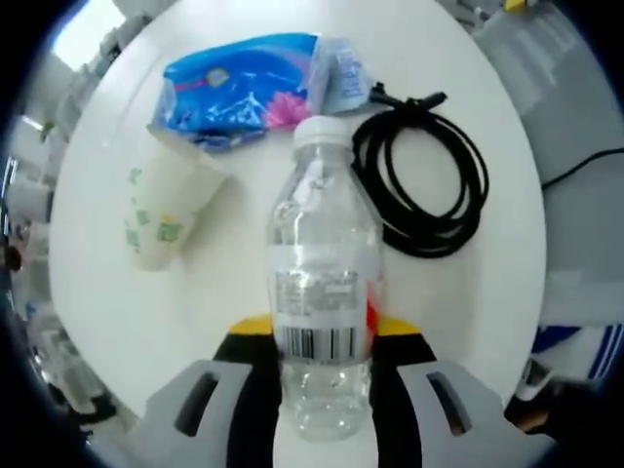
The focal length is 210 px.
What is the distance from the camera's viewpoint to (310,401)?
0.068 meters

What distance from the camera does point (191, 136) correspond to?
0.431 ft

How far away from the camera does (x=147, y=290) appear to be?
13.6 cm

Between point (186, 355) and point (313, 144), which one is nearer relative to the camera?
point (313, 144)

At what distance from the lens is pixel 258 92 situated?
4.67 inches

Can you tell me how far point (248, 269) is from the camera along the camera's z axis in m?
0.133

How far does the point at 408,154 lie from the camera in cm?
13.4

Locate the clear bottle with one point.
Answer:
(325, 302)

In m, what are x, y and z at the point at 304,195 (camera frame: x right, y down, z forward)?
(-0.007, -0.014, 0.085)

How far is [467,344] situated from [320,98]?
0.216 meters

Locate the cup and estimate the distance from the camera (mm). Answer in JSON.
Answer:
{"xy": [161, 210], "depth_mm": 88}

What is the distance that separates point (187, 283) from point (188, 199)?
7.5cm

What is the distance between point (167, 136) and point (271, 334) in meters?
0.128

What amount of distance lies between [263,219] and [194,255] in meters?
0.064

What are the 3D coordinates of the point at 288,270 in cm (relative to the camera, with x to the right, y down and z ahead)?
(-1.2, 1.6, 7.7)

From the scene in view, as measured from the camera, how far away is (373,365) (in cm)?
7.0

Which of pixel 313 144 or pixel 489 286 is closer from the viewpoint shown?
pixel 313 144

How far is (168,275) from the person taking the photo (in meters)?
0.137
